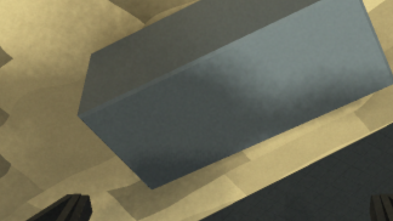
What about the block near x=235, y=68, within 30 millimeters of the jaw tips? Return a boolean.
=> false
